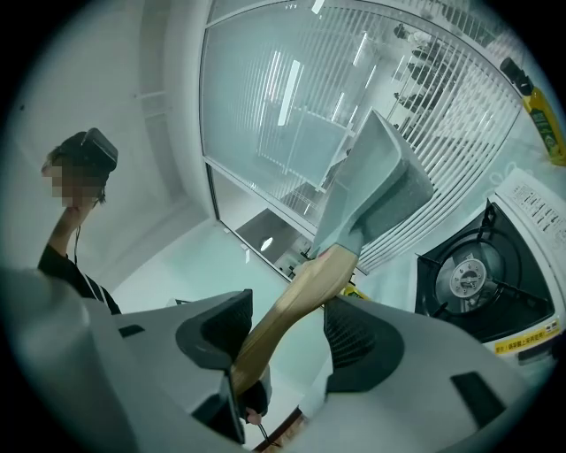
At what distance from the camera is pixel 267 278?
1475 millimetres

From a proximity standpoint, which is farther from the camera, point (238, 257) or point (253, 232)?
point (253, 232)

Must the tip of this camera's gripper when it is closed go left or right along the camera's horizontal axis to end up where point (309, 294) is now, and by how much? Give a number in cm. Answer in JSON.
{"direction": "right", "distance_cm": 2.3}

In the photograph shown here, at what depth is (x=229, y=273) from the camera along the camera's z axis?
4.614 ft

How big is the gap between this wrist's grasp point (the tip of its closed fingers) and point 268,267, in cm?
152.0

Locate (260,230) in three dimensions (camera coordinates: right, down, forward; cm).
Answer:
(-42.6, 6.1, 232.8)

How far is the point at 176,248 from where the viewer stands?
1422 millimetres

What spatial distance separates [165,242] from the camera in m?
1.499

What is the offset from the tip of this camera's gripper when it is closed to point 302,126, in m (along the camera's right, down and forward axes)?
(0.087, -0.495, 0.394)

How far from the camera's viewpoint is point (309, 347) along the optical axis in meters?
1.083

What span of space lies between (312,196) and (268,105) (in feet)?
1.687

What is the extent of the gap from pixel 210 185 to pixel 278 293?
138.5 centimetres

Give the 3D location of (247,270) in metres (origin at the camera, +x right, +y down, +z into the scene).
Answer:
(-0.433, 0.502, 1.477)

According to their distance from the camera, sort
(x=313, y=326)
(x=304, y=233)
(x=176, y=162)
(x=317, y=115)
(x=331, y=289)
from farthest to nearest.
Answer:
(x=176, y=162) > (x=313, y=326) > (x=304, y=233) > (x=317, y=115) > (x=331, y=289)

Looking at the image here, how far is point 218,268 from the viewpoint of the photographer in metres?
1.410

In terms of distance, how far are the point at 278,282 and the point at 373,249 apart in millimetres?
1144

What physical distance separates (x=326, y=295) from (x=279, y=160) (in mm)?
722

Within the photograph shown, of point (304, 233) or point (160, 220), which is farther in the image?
point (160, 220)

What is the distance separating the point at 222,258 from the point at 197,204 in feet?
3.389

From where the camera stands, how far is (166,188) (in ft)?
5.483

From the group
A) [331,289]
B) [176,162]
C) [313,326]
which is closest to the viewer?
[331,289]

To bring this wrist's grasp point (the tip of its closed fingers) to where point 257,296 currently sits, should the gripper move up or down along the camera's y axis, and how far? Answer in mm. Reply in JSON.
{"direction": "down", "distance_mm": 704}

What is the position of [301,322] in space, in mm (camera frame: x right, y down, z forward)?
(174, 1004, 1225)

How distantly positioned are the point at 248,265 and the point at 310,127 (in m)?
1.448

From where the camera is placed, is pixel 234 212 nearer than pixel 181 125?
No

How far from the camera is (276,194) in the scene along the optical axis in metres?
0.841

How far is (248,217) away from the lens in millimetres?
2100
